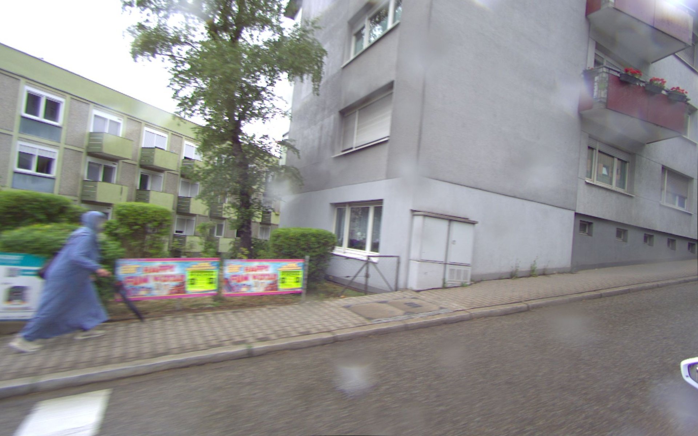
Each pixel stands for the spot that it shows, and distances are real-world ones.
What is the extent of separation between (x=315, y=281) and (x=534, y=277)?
560 centimetres

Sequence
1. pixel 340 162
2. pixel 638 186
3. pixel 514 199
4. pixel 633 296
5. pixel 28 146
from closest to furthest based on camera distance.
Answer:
pixel 633 296, pixel 514 199, pixel 340 162, pixel 638 186, pixel 28 146

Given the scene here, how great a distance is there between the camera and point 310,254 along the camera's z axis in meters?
7.38

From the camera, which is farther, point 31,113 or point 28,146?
point 31,113

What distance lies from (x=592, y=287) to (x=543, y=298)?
1.93 m

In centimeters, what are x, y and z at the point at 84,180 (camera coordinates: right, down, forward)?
(-1552, -222, 2076)

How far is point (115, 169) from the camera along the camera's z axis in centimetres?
2262

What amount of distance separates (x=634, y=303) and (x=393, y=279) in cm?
472

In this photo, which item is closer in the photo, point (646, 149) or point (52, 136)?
point (646, 149)

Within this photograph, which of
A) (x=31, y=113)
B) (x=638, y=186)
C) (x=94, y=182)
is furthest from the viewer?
(x=31, y=113)

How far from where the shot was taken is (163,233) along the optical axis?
22.6 feet

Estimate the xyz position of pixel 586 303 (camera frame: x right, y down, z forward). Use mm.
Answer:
(4547, 1544, 6931)

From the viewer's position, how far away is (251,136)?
13163 millimetres

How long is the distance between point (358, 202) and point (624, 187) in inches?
381

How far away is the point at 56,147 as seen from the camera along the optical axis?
64.6 feet

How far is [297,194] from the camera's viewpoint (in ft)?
44.1

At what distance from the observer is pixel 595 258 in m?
11.4

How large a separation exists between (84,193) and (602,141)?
996 inches

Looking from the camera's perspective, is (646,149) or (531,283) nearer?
(531,283)

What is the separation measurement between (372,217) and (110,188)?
18.9 metres

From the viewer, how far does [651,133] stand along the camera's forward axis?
460 inches

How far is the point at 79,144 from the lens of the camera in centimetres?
2067

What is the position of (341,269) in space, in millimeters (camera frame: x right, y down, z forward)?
(-266, 1313, 9918)
